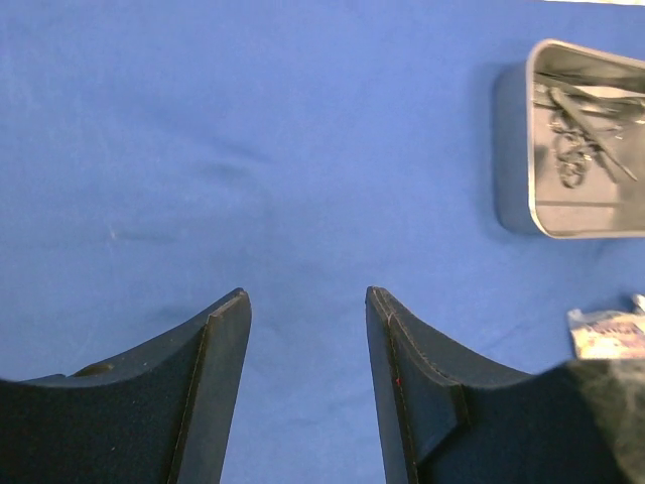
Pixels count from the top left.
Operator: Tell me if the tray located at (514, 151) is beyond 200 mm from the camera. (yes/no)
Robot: Yes.
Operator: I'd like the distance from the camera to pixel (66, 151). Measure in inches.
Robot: It's 9 in away.
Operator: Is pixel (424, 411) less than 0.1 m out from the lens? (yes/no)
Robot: Yes.
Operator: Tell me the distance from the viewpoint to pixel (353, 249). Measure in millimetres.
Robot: I'd estimate 291 mm.
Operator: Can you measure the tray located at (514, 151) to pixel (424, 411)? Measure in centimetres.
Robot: 31 cm or so.
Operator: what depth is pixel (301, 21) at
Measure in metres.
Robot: Estimated at 0.28 m.
